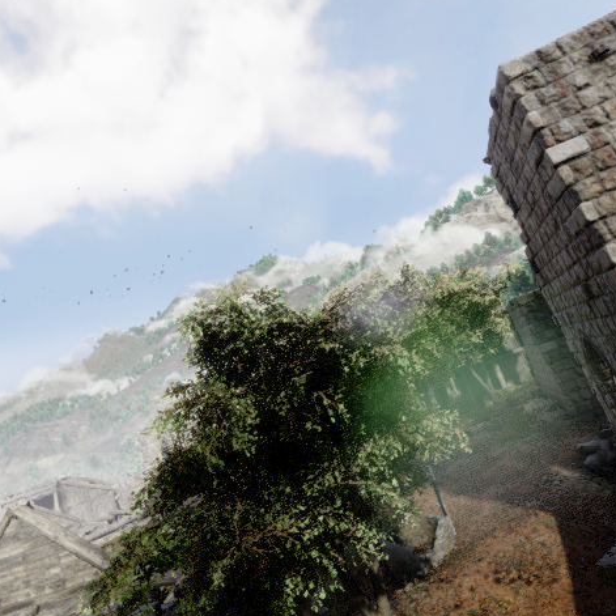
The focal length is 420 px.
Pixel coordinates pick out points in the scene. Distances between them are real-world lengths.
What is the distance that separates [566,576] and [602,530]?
1.76 metres

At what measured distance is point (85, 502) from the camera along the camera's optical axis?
5357 cm

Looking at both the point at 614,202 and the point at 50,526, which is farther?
the point at 50,526

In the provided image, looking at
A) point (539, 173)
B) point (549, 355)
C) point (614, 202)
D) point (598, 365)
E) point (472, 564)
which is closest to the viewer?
point (614, 202)

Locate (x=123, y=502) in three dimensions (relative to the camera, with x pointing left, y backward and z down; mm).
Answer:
(19961, -49556, 20810)

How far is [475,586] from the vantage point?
9.04m

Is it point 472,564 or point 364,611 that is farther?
point 472,564

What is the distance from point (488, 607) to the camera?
863 centimetres

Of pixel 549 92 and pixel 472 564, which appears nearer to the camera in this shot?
pixel 549 92

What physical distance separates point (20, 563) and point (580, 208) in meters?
19.3

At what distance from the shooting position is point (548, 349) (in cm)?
1663

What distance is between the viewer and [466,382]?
1214 inches

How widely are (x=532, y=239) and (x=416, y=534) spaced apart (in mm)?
9013

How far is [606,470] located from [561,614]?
563cm

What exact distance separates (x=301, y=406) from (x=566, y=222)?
21.2ft

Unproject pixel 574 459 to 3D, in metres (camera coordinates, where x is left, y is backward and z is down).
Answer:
(-8.69, -13.74, 4.83)

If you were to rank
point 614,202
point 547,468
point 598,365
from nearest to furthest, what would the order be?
point 614,202, point 598,365, point 547,468

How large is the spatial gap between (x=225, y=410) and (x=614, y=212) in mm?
7449

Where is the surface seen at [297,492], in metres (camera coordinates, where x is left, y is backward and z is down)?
(0.16, -7.77, 3.17)

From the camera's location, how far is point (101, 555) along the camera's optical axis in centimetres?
1415

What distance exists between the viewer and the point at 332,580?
43.4 feet

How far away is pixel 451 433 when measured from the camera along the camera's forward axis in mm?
7563

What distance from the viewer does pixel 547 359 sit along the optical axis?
16.6 m
